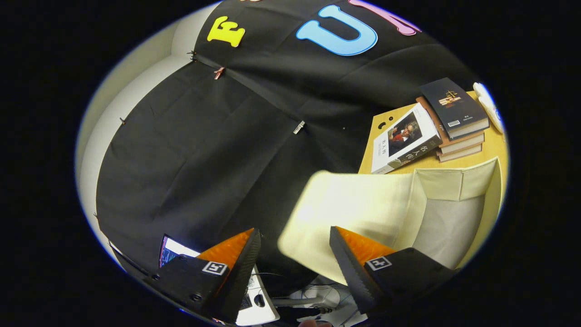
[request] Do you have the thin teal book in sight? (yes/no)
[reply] no
